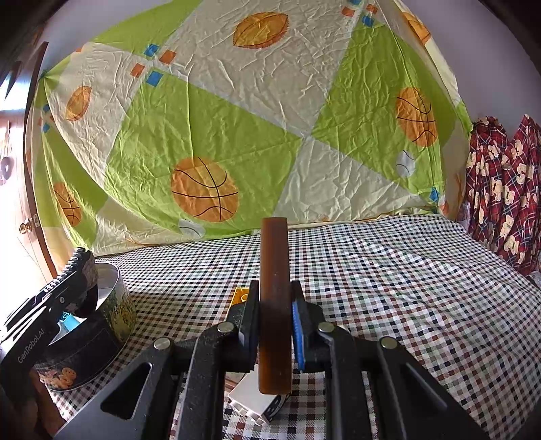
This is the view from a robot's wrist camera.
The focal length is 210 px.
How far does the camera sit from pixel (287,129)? About 398 mm.
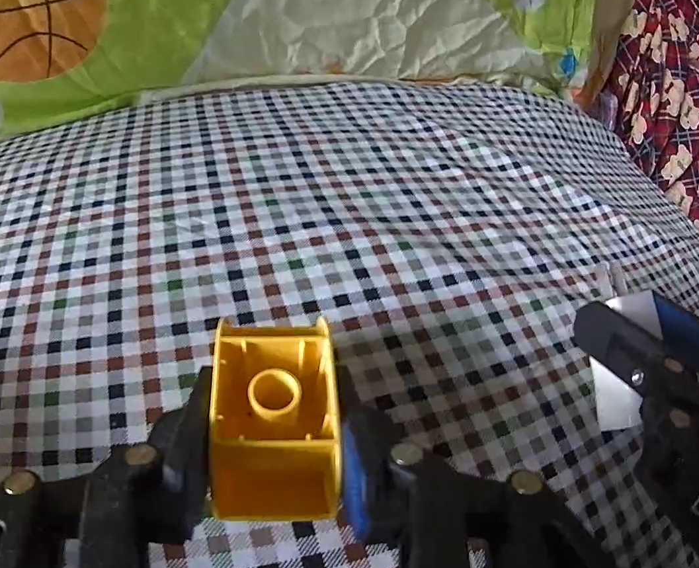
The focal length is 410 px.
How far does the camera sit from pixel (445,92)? About 357 mm.
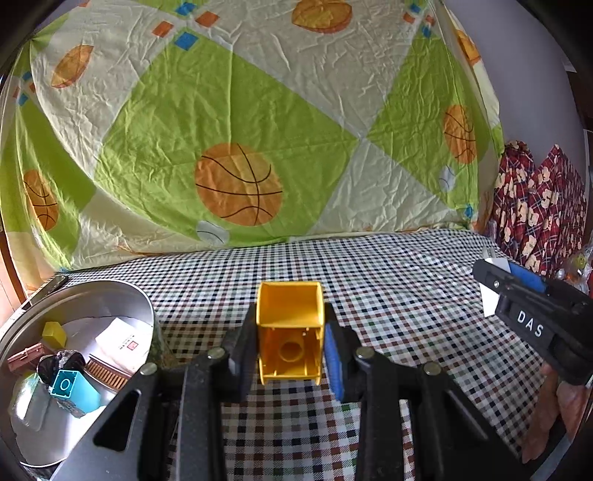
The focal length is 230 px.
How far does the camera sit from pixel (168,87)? About 277 mm.
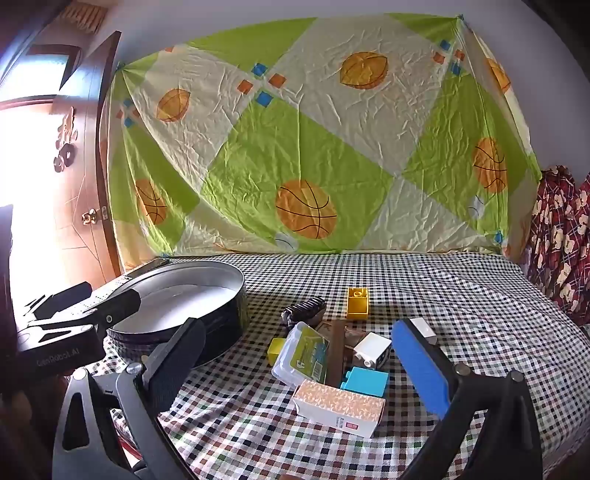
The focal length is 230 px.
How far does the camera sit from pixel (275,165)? About 544 mm.
